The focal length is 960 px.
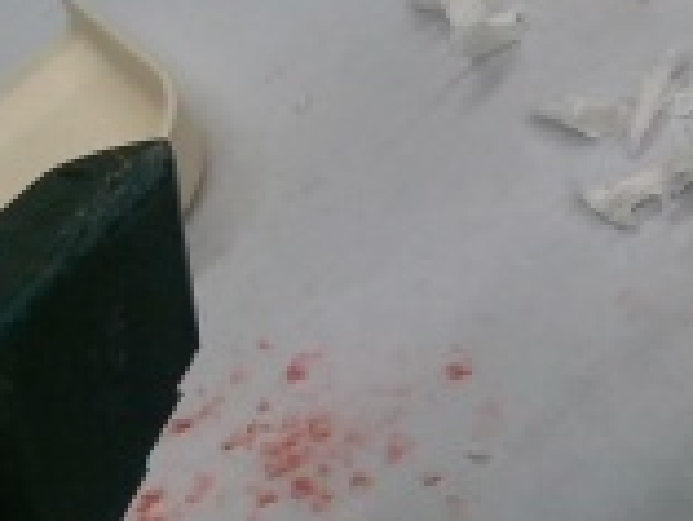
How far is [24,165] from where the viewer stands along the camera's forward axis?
10.18 inches

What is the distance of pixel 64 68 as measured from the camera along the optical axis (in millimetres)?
276

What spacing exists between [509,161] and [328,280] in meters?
0.04

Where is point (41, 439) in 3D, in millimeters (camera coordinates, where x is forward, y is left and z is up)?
(80, 24, -14)

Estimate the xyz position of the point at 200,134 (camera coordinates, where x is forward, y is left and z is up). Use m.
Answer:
(0.229, 0.033, 0.029)

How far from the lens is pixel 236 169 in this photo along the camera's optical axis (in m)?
0.23

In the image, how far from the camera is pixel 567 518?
149mm

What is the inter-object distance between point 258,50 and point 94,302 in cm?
17.8

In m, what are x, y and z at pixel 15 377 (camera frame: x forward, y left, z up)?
(0.076, 0.024, -0.009)

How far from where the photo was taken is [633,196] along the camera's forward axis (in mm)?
181

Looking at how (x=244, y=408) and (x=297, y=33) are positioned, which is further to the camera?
(x=297, y=33)

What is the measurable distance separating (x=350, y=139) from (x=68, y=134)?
0.266 ft

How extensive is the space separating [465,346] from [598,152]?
51 mm

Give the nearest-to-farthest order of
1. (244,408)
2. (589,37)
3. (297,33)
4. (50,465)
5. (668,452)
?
(50,465) < (668,452) < (244,408) < (589,37) < (297,33)

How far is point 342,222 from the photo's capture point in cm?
20.7

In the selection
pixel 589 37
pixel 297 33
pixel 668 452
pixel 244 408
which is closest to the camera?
pixel 668 452

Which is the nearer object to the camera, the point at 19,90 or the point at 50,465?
the point at 50,465

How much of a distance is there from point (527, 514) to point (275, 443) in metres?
0.05

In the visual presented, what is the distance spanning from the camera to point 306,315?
0.20 m

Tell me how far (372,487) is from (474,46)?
0.367 ft

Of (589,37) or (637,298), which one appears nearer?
(637,298)

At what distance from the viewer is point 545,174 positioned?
194mm

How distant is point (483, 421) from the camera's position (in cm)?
16.5
